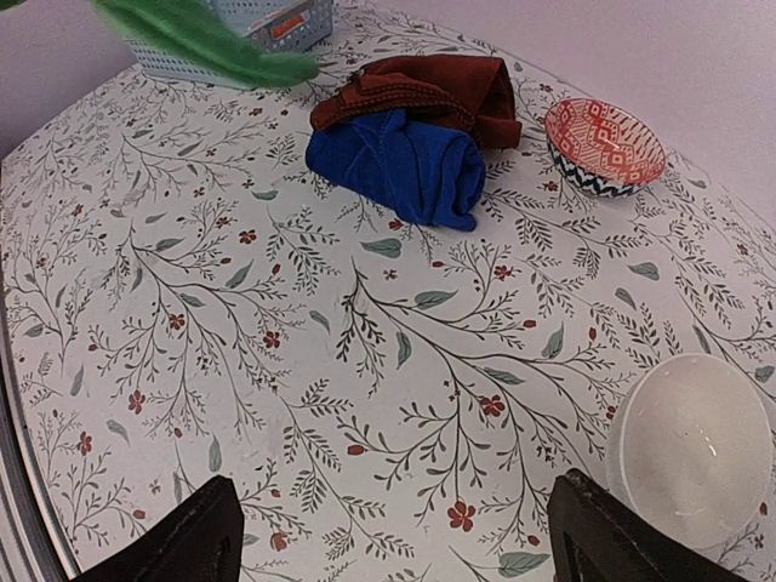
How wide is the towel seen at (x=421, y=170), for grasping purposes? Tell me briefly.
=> Width-wise, the towel seen at (x=421, y=170) comes in at 7 centimetres.
